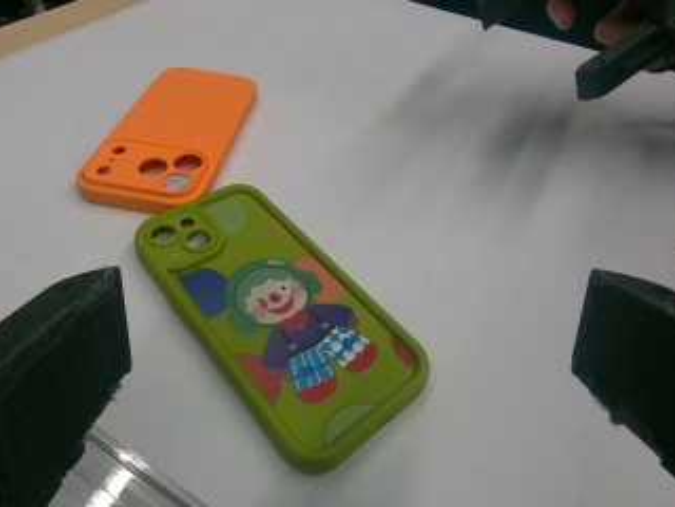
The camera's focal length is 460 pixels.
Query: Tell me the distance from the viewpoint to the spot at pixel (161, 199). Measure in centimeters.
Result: Somewhere near 24.8 centimeters.
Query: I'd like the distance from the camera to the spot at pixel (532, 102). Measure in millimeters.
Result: 406 millimeters, roughly.
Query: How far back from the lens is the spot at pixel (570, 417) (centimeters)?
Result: Depth: 21.0 centimeters.
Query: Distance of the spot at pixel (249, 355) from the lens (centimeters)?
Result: That's 19.3 centimeters.
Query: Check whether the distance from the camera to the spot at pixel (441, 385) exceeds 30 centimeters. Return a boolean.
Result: false
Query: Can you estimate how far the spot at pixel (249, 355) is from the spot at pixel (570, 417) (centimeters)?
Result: About 14.5 centimeters.
